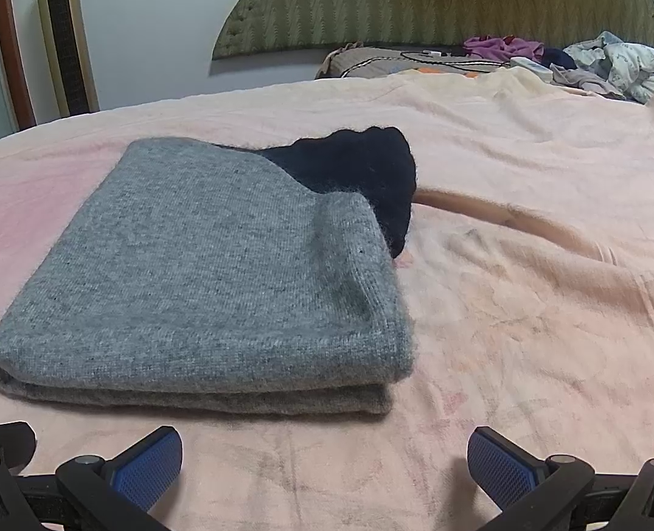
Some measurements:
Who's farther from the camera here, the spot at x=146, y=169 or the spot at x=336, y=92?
The spot at x=336, y=92
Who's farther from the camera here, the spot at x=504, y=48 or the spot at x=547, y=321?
The spot at x=504, y=48
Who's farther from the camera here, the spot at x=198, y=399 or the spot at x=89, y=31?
The spot at x=89, y=31
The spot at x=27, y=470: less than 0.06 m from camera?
No
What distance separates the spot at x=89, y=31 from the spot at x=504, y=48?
1.400 m
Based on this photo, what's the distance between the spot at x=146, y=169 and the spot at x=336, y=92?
0.457 m
